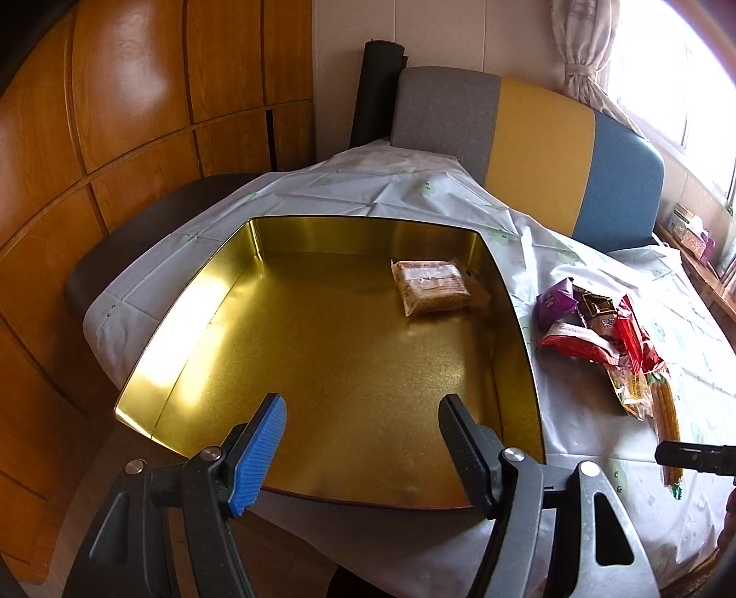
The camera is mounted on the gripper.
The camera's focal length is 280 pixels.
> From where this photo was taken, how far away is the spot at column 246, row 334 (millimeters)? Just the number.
249
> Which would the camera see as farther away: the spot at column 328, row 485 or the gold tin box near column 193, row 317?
gold tin box near column 193, row 317
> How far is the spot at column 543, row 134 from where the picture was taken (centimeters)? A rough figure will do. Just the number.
67
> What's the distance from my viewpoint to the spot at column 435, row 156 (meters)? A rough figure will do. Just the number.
0.79
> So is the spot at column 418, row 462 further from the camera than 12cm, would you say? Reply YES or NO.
YES
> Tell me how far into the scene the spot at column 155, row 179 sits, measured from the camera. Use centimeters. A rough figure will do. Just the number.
58
